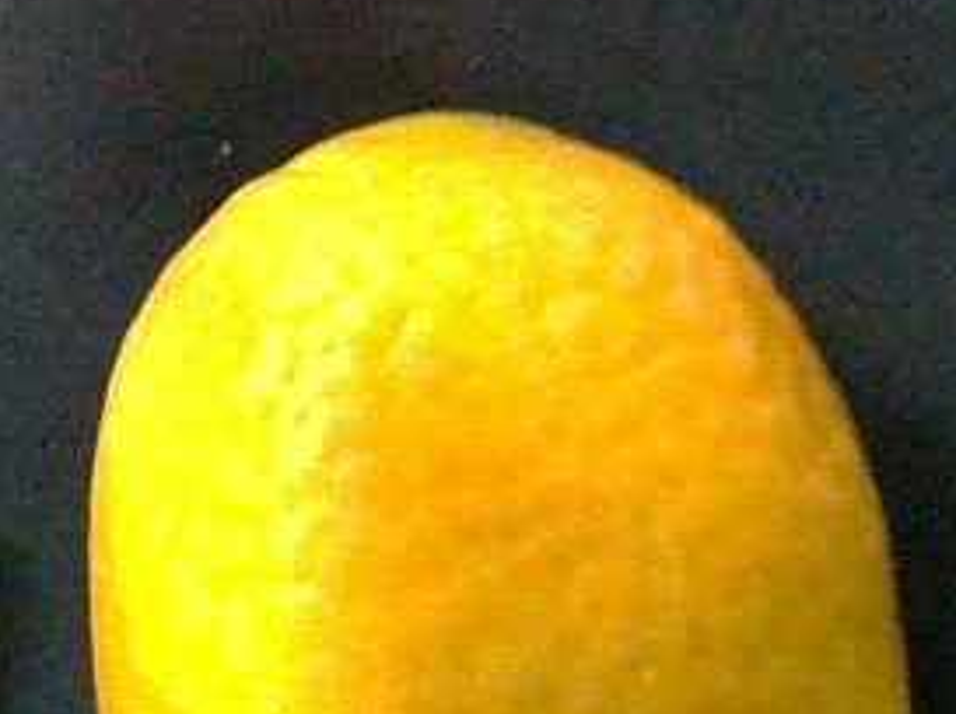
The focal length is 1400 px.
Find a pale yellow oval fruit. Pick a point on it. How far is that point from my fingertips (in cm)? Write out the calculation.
Where the fingertips would meet: pixel (484, 666), depth ≈ 10.0 cm
Pale yellow oval fruit: pixel (499, 624), depth ≈ 7.7 cm
Ahead = object depth - fingertip depth = 7.7 - 10.0 = -2.3 cm
Right of the fingertips ≈ -0.1 cm
Down from the fingertips ≈ -0.8 cm
Distance = √(ahead² + right² + down²) = √((-2.3)² + (-0.1)² + (-0.8)²) = 2.4 cm
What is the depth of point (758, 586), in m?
0.08
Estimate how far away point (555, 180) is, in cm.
9.2
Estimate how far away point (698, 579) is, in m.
0.08
